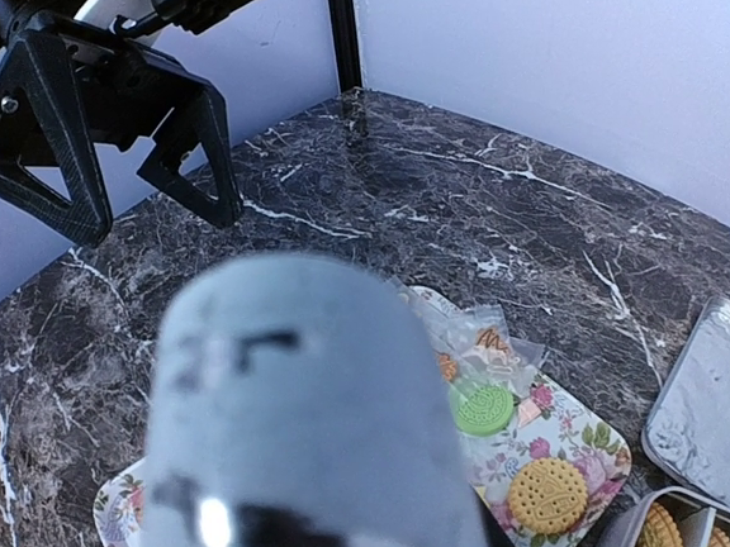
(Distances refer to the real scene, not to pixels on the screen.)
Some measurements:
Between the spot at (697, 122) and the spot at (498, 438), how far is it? Approximately 0.416 m
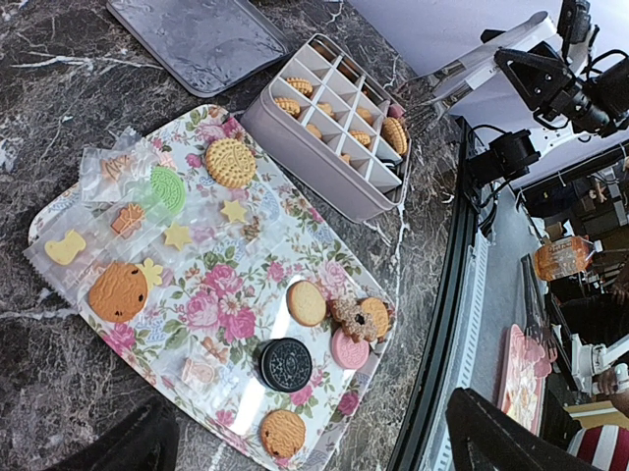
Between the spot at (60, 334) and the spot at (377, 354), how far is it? Approximately 0.280 m
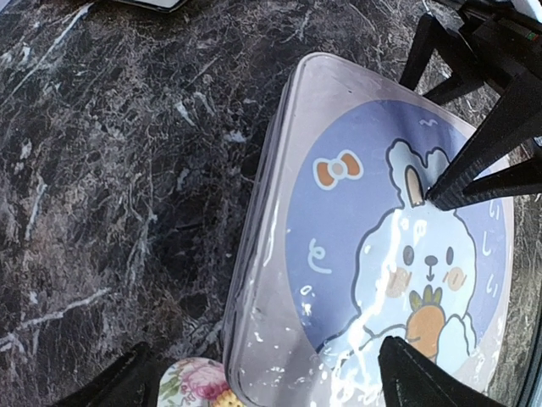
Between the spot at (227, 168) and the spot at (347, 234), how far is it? Approximately 0.099 m
